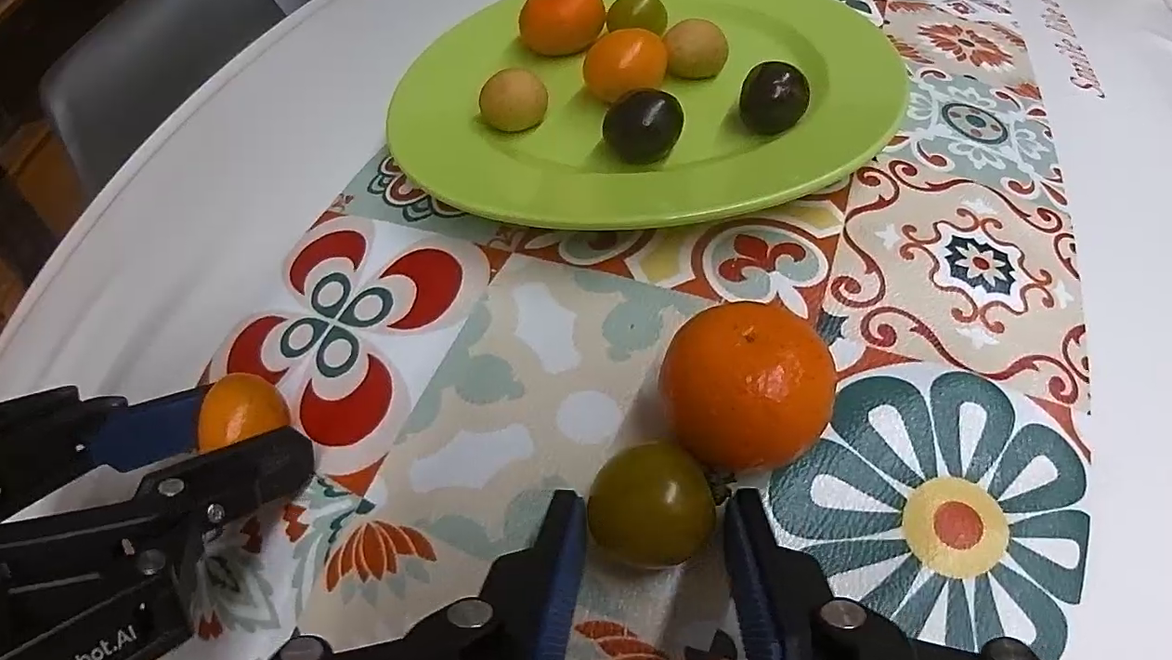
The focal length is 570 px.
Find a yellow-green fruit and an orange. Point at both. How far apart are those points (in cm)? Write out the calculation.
Yellow-green fruit: pixel (648, 509), depth ≈ 11.2 cm
Orange: pixel (747, 371), depth ≈ 11.6 cm
Gap in the image plane ≈ 3.4 cm
Depth gap = 11.6 − 11.2 = 0.4 cm
Total distance = √(gap in the image plane² + depth gap²) = √(3.4² + 0.4²) = 3.4 cm
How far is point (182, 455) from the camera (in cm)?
13.0
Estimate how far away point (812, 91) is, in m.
0.209
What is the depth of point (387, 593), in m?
0.125
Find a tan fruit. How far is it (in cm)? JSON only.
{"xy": [695, 44], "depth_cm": 20.8}
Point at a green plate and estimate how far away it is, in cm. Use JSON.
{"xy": [555, 174], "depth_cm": 18.5}
